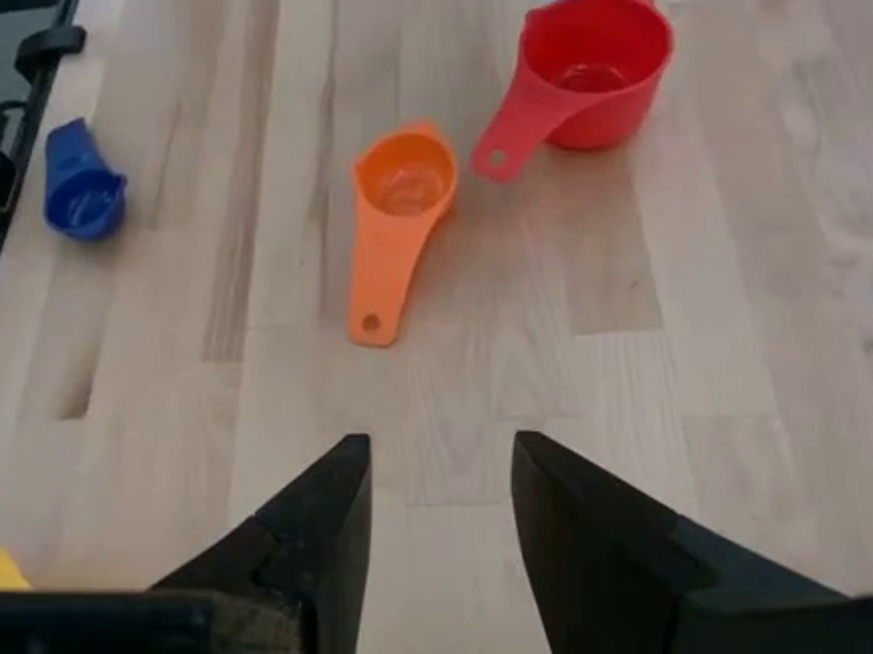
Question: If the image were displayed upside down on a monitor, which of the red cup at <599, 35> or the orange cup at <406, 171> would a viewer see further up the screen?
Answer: The orange cup

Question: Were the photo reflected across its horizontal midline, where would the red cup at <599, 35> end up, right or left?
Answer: Right

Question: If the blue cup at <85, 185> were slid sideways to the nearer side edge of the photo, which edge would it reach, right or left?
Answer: Left

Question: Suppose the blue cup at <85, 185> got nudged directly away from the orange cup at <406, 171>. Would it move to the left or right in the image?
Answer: Left

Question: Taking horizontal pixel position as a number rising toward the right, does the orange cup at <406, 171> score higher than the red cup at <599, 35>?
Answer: No

